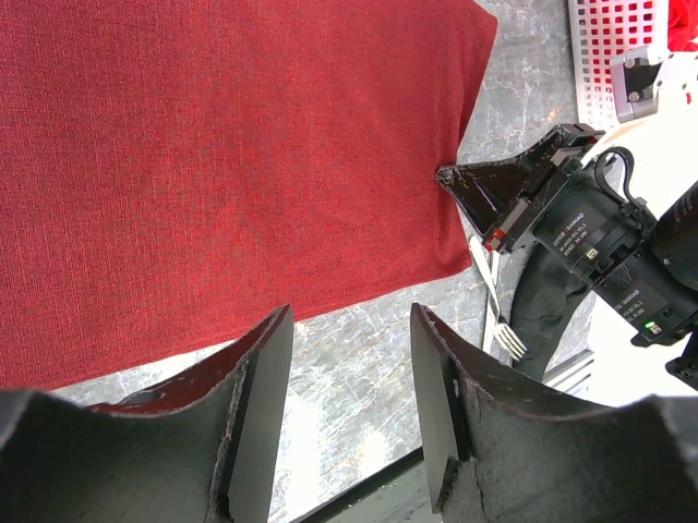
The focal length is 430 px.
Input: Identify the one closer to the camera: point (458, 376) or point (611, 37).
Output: That would be point (458, 376).
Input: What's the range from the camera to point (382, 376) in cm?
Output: Roughly 40.0 centimetres.
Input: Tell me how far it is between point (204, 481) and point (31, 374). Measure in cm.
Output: Roughly 20.8 centimetres in a straight line.
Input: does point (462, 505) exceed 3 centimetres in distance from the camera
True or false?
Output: true
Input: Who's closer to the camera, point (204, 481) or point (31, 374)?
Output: Point (204, 481), by the look of it.
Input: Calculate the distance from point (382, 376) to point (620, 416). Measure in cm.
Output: Just about 37.4 centimetres.
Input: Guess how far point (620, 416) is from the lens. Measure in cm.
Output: Looks like 3.8 centimetres.
